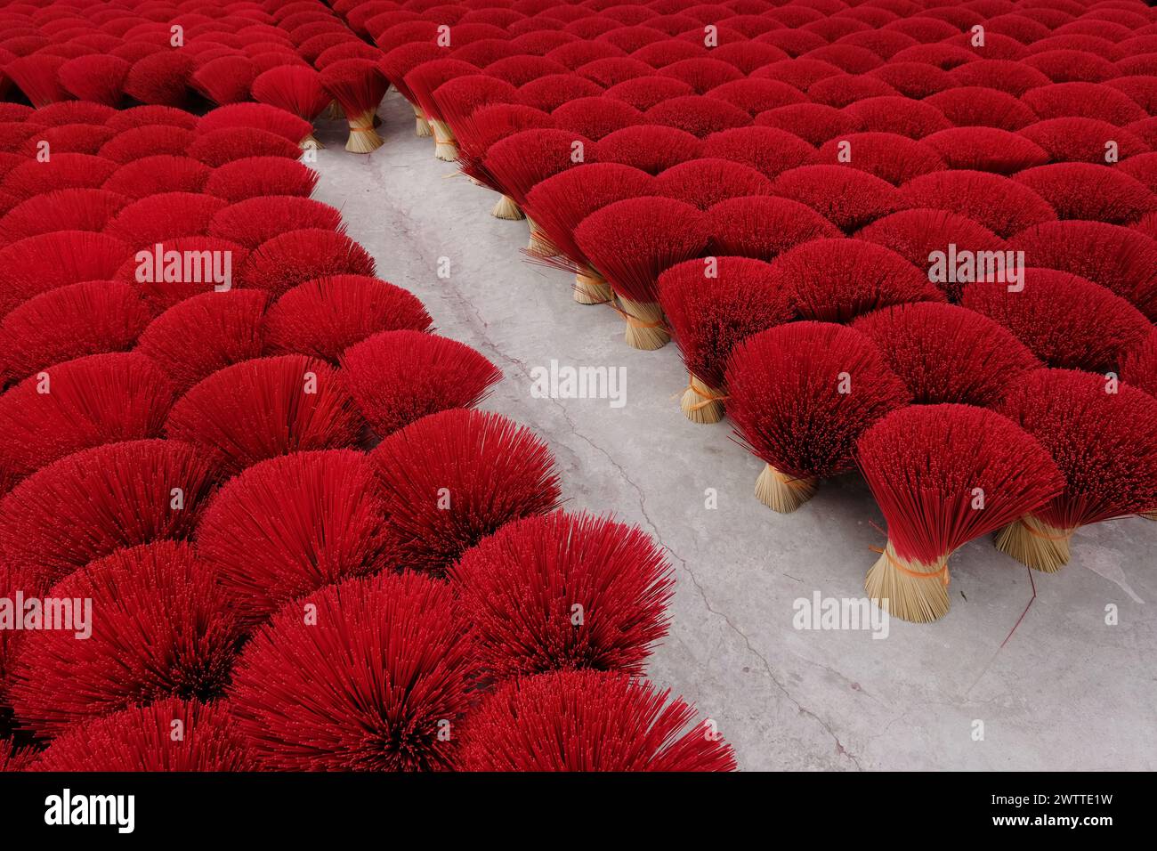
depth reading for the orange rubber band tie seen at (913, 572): 5.2 feet
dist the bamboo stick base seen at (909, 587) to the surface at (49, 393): 5.2 feet
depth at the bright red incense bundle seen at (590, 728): 3.9 feet
